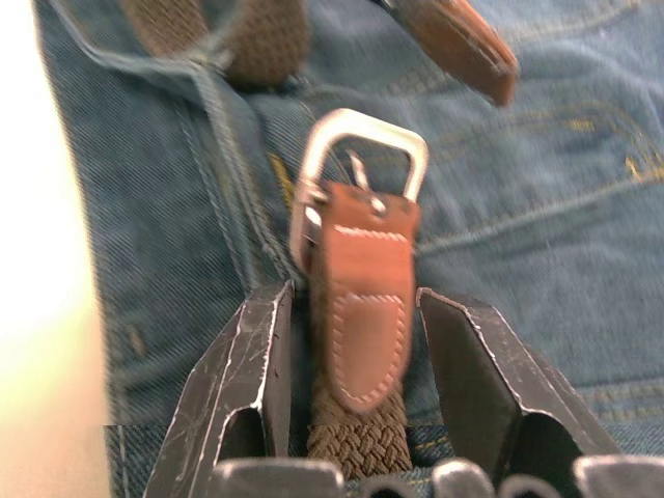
<question>How far from the camera would you say the surface at x=540, y=193 is? Answer in a sentence.</question>
<answer>It's about 153 mm away.</answer>
<question>Distance from the surface at x=555, y=111 to the surface at x=419, y=81? Tell me briefly.</question>
<answer>roughly 59 mm</answer>
<question>Looking at this photo, what's the depth of the surface at x=265, y=166? Answer in a sentence.</question>
<answer>The surface at x=265, y=166 sits about 127 mm away.</answer>
<question>The surface at x=332, y=157: less than 200 mm from camera?</question>
<answer>yes</answer>
<question>Give me the depth of the surface at x=419, y=81. Tell me briefly.</question>
<answer>Depth: 169 mm.</answer>
